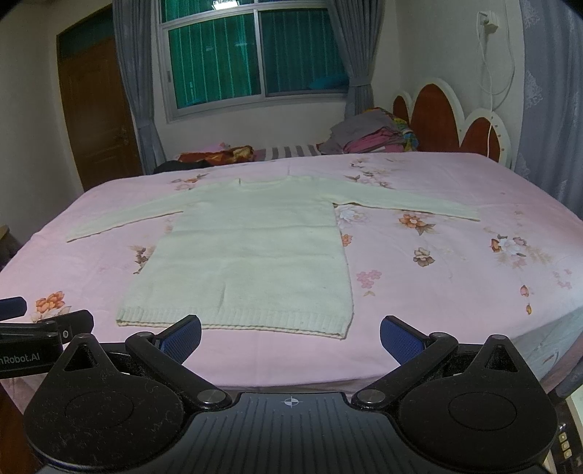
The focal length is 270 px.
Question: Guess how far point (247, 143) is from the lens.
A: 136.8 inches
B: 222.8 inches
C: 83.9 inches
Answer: C

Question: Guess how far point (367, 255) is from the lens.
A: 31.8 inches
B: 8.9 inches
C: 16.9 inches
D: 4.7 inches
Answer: C

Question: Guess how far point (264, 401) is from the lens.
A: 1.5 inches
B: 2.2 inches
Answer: B

